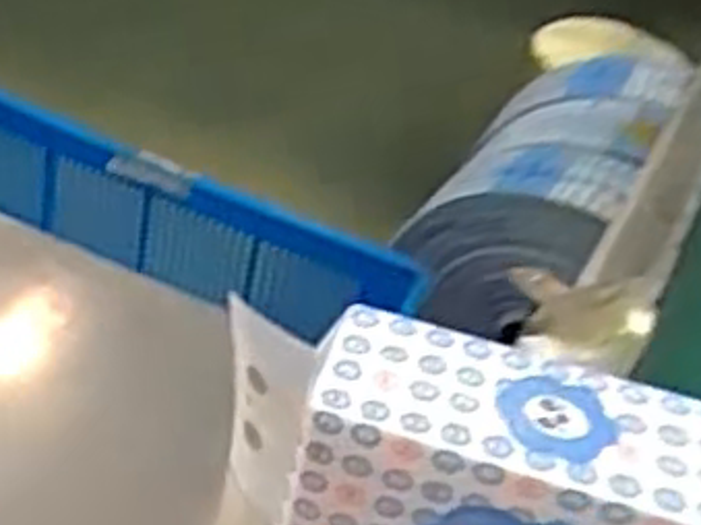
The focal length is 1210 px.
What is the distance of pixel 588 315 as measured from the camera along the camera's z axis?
0.861 meters

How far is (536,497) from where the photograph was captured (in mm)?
621

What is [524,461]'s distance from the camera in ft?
2.024

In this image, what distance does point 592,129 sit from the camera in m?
1.948

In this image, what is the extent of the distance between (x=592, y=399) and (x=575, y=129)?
132.2 cm

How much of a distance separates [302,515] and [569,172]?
1170 mm

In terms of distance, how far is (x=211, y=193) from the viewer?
1.552 meters

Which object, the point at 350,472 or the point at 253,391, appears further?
the point at 253,391

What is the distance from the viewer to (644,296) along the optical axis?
84.4 centimetres

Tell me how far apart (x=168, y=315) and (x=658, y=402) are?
0.394 metres

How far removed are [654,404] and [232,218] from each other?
94.8 centimetres

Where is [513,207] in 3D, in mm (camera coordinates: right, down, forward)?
(216, -74, 1753)

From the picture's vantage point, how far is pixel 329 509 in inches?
25.86

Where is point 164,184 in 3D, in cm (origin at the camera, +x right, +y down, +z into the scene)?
(-24.5, -10.2, 158.7)

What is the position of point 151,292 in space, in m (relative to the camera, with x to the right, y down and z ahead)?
(-0.152, 0.023, 0.921)

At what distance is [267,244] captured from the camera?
61.56 inches

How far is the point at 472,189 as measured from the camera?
5.957ft

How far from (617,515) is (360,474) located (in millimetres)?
122

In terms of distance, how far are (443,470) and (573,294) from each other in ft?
0.973
